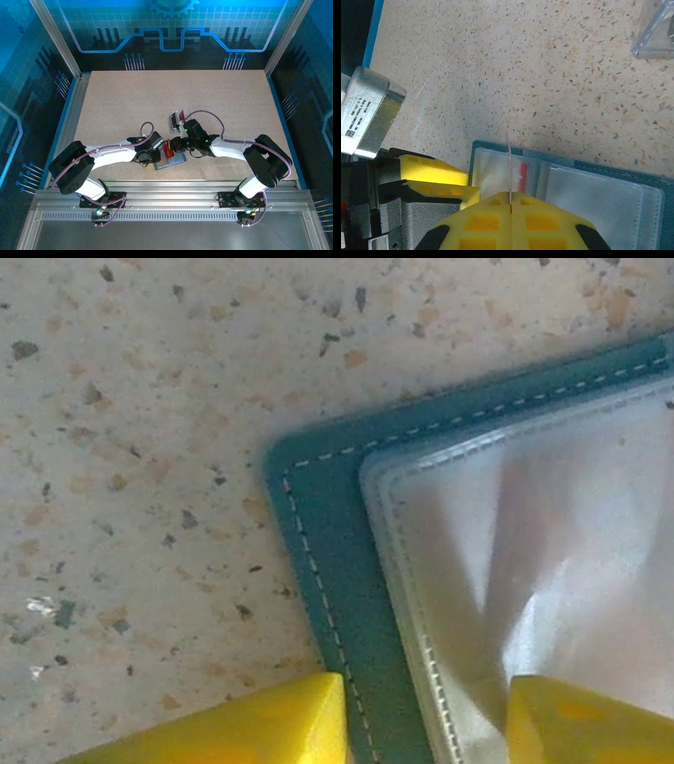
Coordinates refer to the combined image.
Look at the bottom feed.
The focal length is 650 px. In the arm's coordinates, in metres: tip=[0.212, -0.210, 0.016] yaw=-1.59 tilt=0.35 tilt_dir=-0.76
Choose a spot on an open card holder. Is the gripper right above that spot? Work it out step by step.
Open card holder: at (326, 571)
Where the gripper would land: (418, 690)
Error right in the picture ~ -0.013 m
Error up in the picture ~ 0.020 m
Picture right, in the arm's axes = (cos(yaw), sin(yaw)) = (cos(-1.59), sin(-1.59)) = (-0.019, -1.000)
Picture up, in the arm's axes = (-sin(yaw), cos(yaw)) = (1.000, -0.019)
Move = error right * picture right + error up * picture up = -0.013 * (-0.019, -1.000) + 0.020 * (1.000, -0.019) = (0.020, 0.013) m
Goal = tip + move = (0.212, -0.210) + (0.020, 0.013) = (0.232, -0.197) m
Length of the move = sqrt(0.020**2 + 0.013**2) = 0.024 m
Lined up (within 0.02 m)? 0.024 >= 0.02, so no
